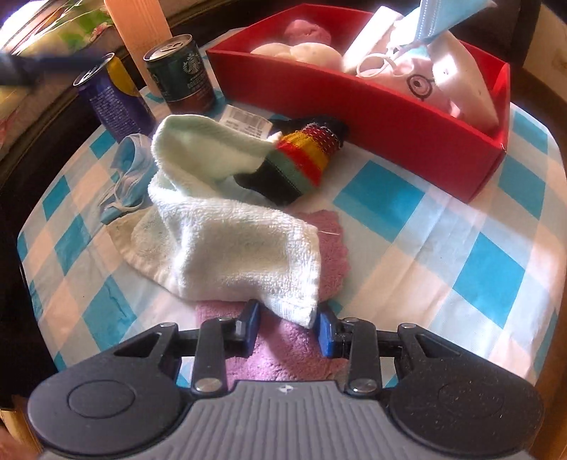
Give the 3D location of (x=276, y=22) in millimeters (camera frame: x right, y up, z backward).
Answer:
(-11, 276, -240)

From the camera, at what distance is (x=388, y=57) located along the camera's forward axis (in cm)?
14.1

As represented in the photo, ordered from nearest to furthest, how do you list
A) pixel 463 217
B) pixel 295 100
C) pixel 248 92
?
pixel 463 217
pixel 295 100
pixel 248 92

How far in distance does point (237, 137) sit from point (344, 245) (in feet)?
0.324

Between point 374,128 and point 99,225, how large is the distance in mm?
268

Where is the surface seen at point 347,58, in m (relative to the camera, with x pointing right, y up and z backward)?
(0.066, 0.201, -0.226)

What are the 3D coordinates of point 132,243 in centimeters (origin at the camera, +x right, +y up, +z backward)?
(-12.7, 0.2, -19.5)

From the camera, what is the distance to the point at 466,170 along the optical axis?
148 millimetres

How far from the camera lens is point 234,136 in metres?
0.152

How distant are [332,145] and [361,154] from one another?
4.0cm

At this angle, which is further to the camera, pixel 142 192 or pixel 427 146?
pixel 142 192

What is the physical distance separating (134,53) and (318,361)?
356 millimetres

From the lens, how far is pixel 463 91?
0.389 feet

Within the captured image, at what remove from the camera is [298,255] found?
12.4 cm

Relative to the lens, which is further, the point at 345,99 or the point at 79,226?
the point at 79,226

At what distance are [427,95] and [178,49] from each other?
21.4 centimetres

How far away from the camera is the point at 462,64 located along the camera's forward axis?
118 mm

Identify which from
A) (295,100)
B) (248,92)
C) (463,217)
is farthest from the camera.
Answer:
(248,92)

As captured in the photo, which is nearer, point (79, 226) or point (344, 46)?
point (79, 226)

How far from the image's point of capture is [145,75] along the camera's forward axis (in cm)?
24.7

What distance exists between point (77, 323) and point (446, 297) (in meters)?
0.304

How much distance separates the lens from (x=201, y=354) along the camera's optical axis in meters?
0.069

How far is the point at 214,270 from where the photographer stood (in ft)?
0.452
